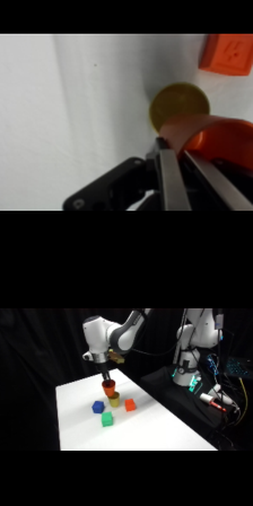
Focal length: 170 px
Input: Depth to the yellow cup @ (x=179, y=106), please. Answer in a sentence.
Output: In camera coordinates, the yellow cup @ (x=179, y=106) has a depth of 21.7cm.
Input: Could you tell me how far apart pixel (x=56, y=116) and the yellow cup @ (x=179, y=106) really are? Answer in a sentence.
Output: Measured in 3D, the distance from pixel (x=56, y=116) to the yellow cup @ (x=179, y=106) is 22.6cm.
Input: How far away from the viewer does pixel (x=39, y=124) sit? Answer in a sentence.
Output: The camera is separated from pixel (x=39, y=124) by 33.3cm.
Input: Depth to pixel (x=41, y=92), please. Answer in a sentence.
Output: Looking through the camera, pixel (x=41, y=92) is about 31.7cm away.
Input: Estimate depth: pixel (x=62, y=144). Answer in a sentence.
Output: The range from the camera to pixel (x=62, y=144) is 33.9cm.
Input: For my depth test, please say which of pixel (x=235, y=132) and pixel (x=146, y=116) is the farther object. Answer in a sentence.
Output: Seen from the camera, of pixel (x=235, y=132) and pixel (x=146, y=116) the further one is pixel (x=146, y=116).
